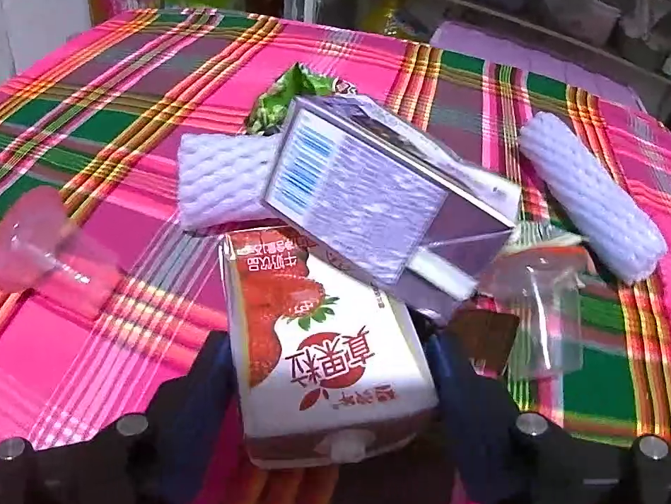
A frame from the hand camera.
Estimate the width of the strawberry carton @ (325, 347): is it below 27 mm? No.
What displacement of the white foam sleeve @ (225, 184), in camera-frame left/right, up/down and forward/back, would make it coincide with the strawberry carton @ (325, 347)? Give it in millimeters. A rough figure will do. Right by 40 mm, down by 47 mm, back by 58 mm.
